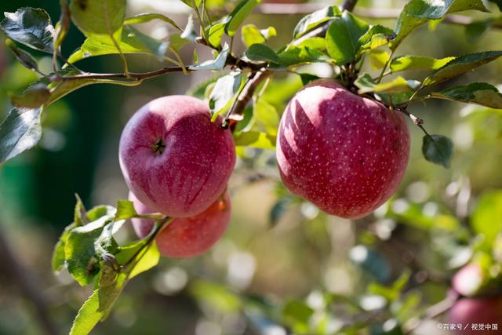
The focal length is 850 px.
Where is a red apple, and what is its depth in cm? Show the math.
Pixel: (340, 150)
Endpoints: (289, 103), (391, 194)
Size in the image = sqrt((391 - 289)^2 + (194 - 103)^2) = 137 px
True size ≈ 8.0 cm
Depth = focal length * true size / size in the image = 850 * 8.0 / 137 = 49.6 cm
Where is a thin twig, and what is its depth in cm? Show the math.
Pixel: (246, 95)
Endpoints: (222, 126), (265, 69)
Size in the image = sqrt((265 - 222)^2 + (126 - 69)^2) = 71 px
True size ≈ 4.6 cm
Depth = focal length * true size / size in the image = 850 * 4.6 / 71 = 55.1 cm
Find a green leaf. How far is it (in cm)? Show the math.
Pixel: (124, 44)
Endpoints: (70, 56), (167, 42)
Size in the image = sqrt((167 - 70)^2 + (56 - 42)^2) = 98 px
True size ≈ 5.6 cm
Depth = focal length * true size / size in the image = 850 * 5.6 / 98 = 48.6 cm
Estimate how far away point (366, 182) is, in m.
0.497
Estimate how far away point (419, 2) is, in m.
0.479
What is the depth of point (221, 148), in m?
0.523
